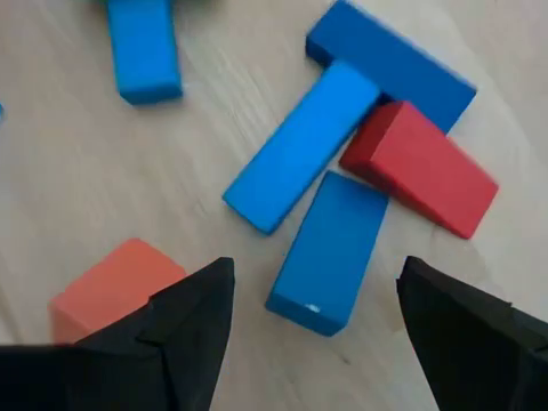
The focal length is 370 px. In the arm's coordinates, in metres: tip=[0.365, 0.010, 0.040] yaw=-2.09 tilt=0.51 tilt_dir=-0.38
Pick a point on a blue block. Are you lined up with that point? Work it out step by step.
Blue block: pixel (328, 251)
Spot straight below the gripper: (319, 269)
Offset right in the picture ~ 0.003 m
Offset up in the picture ~ 0.006 m
Picture right, in the arm's axes = (cos(yaw), sin(yaw)) = (cos(-2.09), sin(-2.09)) = (-0.496, -0.868)
Picture up, in the arm's axes = (-sin(yaw), cos(yaw)) = (0.868, -0.496)
Move = offset right * picture right + offset up * picture up = 0.003 * (-0.496, -0.868) + 0.006 * (0.868, -0.496) = (0.004, -0.006) m
Goal = tip + move = (0.365, 0.010) + (0.004, -0.006) = (0.369, 0.004) m
Distance to move = sqrt(0.004**2 + (-0.006)**2) = 0.007 m
Lined up (within 0.02 m)? 0.007 < 0.02, so yes
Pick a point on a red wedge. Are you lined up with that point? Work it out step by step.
Red wedge: pixel (420, 168)
Spot straight below the gripper: (319, 269)
Offset right in the picture ~ 0.040 m
Offset up in the picture ~ 0.039 m
Picture right, in the arm's axes = (cos(yaw), sin(yaw)) = (cos(-2.09), sin(-2.09)) = (-0.496, -0.868)
Picture up, in the arm's axes = (-sin(yaw), cos(yaw)) = (0.868, -0.496)
Move = offset right * picture right + offset up * picture up = 0.040 * (-0.496, -0.868) + 0.039 * (0.868, -0.496) = (0.014, -0.054) m
Goal = tip + move = (0.365, 0.010) + (0.014, -0.054) = (0.379, -0.044) m
Distance to move = sqrt(0.014**2 + (-0.054)**2) = 0.056 m
Lined up (within 0.02 m)? 0.056 >= 0.02, so no
